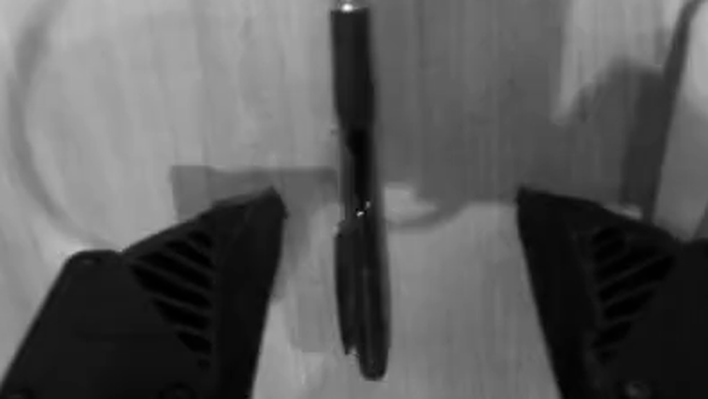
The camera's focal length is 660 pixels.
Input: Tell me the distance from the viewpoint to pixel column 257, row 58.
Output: 19.3 cm
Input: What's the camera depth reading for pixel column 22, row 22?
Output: 19.7 cm
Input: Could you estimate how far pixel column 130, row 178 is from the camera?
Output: 21.7 cm
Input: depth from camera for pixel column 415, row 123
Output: 19.6 cm
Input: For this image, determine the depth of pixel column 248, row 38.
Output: 19.0 cm
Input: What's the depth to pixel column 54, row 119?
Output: 21.0 cm
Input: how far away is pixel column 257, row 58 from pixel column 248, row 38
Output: 0.6 cm
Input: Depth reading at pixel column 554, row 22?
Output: 17.7 cm
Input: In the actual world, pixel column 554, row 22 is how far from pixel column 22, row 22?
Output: 15.4 cm
